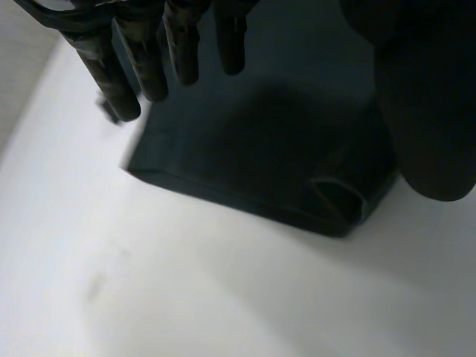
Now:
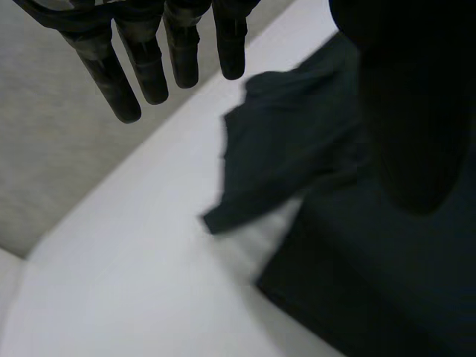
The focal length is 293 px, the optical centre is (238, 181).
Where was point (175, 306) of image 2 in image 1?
[85, 231]
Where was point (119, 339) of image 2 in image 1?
[49, 278]
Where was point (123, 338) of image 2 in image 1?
[52, 275]
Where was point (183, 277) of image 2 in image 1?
[86, 206]
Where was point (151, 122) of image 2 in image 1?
[28, 82]
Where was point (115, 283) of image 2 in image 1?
[35, 239]
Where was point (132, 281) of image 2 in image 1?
[48, 231]
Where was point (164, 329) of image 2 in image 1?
[80, 252]
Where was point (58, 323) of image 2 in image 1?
out of view
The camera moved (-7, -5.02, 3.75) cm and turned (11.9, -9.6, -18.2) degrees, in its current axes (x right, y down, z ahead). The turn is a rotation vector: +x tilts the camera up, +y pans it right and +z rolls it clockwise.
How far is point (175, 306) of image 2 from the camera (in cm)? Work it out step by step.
Same point in image 1: (85, 231)
Lens distortion: small
With the camera's turn undone = (85, 231) rotated by (-11.9, 9.6, 18.2) degrees = (121, 247)
Parallax in y = 247 - 306 = -59 px
Pixels from centre = 247 - 181 = 66 px
Depth = (focal length * move down - pixels from centre * move ahead) / parallax = (293 * (-5.02) - 66 * 3.75) / (-59) = (-1470.86 - 247.5) / (-59) = -1718.36 / (-59) = 29.1 cm
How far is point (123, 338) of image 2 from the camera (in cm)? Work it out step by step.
Same point in image 1: (52, 275)
Lens distortion: small
With the camera's turn undone = (52, 275) rotated by (-11.9, 9.6, 18.2) degrees = (77, 278)
Parallax in y = 278 - 338 = -60 px
Pixels from centre = 278 - 181 = 97 px
Depth = (focal length * move down - pixels from centre * move ahead) / parallax = (293 * (-5.02) - 97 * 3.75) / (-60) = (-1470.86 - 363.75) / (-60) = -1834.61 / (-60) = 30.6 cm
